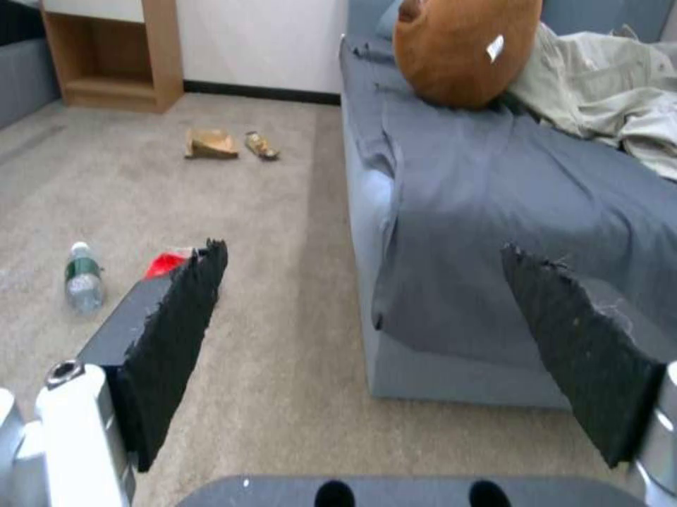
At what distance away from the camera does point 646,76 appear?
682mm

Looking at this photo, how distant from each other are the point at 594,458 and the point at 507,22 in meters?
0.576

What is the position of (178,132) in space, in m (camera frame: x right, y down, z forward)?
(-0.656, -0.375, 1.394)

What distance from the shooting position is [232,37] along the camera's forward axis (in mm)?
1719

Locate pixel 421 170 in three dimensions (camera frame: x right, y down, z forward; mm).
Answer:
(106, -83, 444)

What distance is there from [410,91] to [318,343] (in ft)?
1.506

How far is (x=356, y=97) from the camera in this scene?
716 millimetres

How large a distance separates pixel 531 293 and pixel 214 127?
1.546 meters

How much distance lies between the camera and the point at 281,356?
65.8 centimetres

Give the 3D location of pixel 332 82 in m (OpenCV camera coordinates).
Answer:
(-0.036, -0.695, 1.833)

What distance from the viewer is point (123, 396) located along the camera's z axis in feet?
0.219

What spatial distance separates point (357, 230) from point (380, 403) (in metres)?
0.254

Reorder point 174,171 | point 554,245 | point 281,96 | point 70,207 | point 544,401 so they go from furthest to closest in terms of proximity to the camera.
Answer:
point 281,96 > point 174,171 > point 70,207 > point 544,401 > point 554,245

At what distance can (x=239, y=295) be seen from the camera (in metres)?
0.762

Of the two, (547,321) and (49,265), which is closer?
(547,321)

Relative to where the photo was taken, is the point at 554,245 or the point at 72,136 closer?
the point at 554,245

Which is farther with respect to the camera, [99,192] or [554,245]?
[99,192]

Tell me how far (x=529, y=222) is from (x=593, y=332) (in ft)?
1.237

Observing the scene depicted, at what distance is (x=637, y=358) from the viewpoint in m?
0.074

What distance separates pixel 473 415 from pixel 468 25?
0.521 meters

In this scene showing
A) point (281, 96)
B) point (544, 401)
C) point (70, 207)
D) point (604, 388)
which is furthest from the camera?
point (281, 96)

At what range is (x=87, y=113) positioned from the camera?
4.737 ft

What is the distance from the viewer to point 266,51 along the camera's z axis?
5.748 feet
